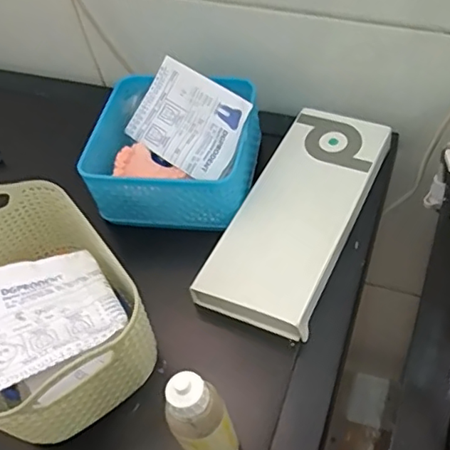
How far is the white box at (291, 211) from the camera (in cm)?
46.7
